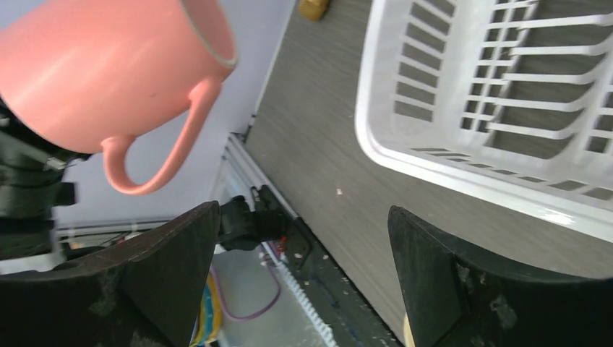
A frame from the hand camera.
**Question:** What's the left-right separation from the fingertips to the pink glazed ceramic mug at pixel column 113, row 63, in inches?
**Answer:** Looks like 3.6 in to the left.

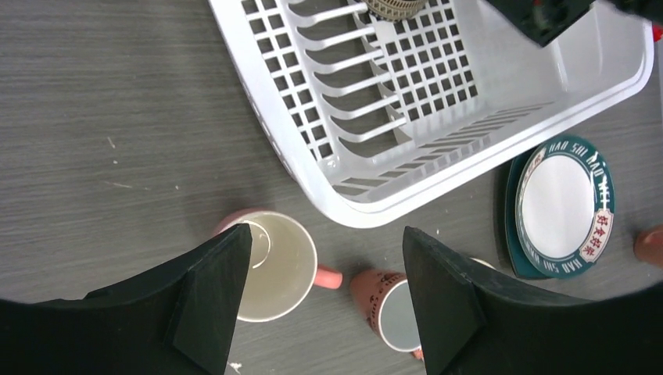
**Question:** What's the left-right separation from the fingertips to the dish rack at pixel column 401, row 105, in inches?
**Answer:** Looks like 3.4 in to the right.

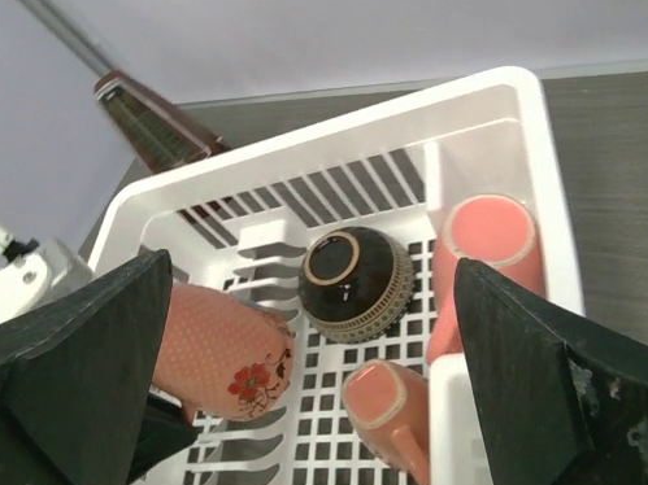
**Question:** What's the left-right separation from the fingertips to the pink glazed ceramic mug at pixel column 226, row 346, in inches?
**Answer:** Looks like 2.2 in to the left.

